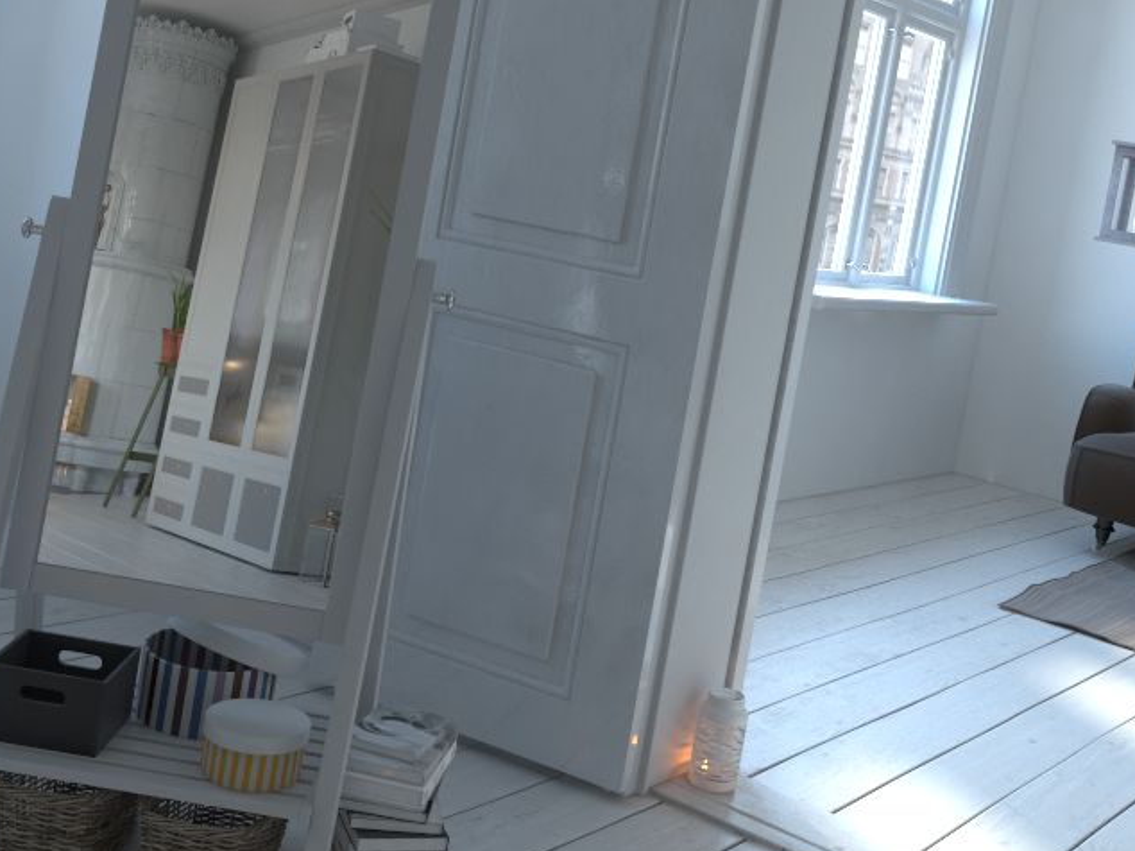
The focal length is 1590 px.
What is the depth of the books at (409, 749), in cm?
224.2
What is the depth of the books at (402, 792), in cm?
223.7
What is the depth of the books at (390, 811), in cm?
225.1
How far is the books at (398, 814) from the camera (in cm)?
225.1
